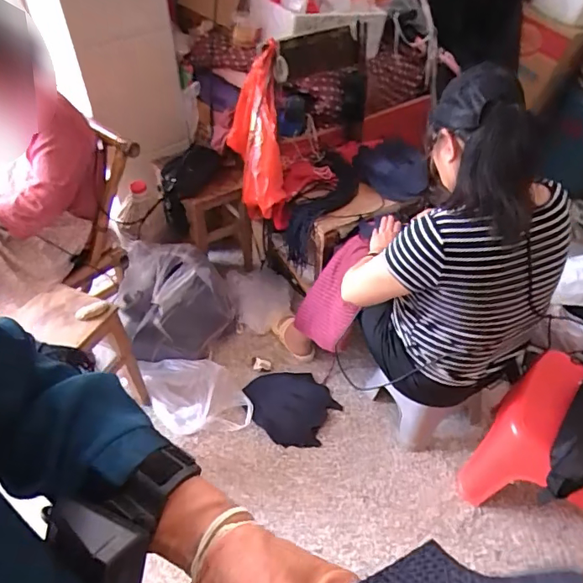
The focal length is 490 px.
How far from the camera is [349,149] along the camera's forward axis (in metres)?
1.57

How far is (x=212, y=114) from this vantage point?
5.506ft

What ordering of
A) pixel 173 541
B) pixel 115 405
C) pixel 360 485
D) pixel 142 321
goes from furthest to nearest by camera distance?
pixel 142 321
pixel 360 485
pixel 115 405
pixel 173 541

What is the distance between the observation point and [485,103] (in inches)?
34.86

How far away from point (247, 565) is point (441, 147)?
2.951 feet

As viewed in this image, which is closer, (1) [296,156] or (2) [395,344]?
(2) [395,344]

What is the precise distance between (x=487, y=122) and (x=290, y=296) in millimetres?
966

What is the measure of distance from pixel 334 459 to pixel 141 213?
984mm

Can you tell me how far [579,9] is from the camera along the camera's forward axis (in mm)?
1635

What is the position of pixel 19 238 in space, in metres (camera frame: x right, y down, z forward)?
(-0.779, -0.153, 1.407)

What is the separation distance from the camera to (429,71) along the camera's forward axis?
5.410 ft

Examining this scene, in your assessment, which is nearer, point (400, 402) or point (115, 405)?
point (115, 405)

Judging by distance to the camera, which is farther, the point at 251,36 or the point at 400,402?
the point at 251,36

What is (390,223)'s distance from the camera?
1.38 metres

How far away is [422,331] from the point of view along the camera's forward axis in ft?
3.64

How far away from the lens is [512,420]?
1135 millimetres

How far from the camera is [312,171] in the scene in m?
1.58

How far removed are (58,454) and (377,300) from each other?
2.716ft

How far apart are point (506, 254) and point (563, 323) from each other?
65.4 cm

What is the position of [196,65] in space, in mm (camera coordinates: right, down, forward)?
(-369, -874, 1901)

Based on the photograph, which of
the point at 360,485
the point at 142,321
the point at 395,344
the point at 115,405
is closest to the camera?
the point at 115,405

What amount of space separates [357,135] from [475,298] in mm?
746

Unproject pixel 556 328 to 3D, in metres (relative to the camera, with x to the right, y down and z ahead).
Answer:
(0.773, 0.107, 1.430)
